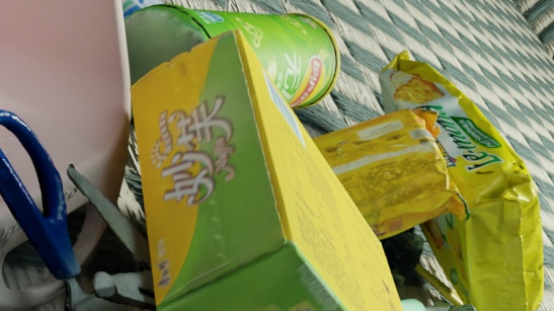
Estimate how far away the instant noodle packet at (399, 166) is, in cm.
69.6
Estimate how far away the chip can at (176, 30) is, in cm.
61.1
